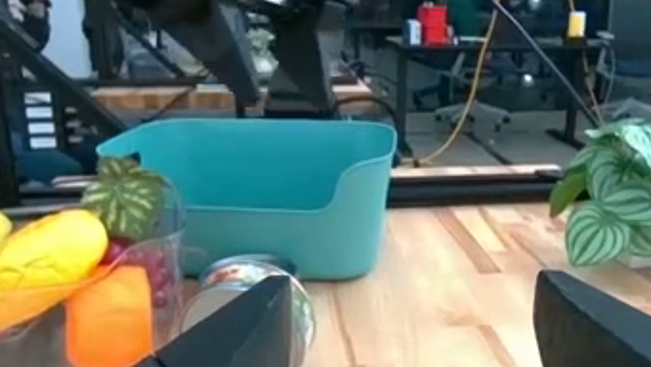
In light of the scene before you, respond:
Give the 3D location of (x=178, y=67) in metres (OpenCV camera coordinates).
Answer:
(-0.440, -0.348, 1.931)

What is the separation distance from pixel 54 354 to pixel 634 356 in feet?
1.321

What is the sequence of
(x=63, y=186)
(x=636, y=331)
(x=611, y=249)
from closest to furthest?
(x=636, y=331)
(x=611, y=249)
(x=63, y=186)

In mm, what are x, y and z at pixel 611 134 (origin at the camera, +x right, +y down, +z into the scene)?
(277, -47, 586)

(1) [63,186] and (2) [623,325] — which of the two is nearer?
(2) [623,325]

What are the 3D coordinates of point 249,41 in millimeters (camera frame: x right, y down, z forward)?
(-43, -82, 367)

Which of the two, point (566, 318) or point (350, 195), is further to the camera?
point (350, 195)

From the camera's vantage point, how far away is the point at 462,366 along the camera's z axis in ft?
1.445

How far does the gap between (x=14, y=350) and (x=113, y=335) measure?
5.8 centimetres

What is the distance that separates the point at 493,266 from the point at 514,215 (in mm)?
163

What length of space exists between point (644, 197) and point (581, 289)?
0.507 m

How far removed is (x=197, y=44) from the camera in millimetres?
370

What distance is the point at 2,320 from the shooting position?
15.06 inches

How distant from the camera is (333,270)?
57.7 cm

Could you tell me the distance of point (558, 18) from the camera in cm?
424.6

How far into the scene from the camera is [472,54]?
4.235 metres

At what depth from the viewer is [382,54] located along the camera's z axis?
13.693 feet

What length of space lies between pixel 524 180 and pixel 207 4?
0.601 meters

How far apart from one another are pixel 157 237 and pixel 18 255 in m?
0.090

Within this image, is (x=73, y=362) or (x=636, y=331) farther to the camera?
(x=73, y=362)

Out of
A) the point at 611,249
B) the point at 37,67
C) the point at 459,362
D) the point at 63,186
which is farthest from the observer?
the point at 63,186

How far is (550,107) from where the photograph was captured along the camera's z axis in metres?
4.960

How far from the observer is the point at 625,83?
449.5 cm
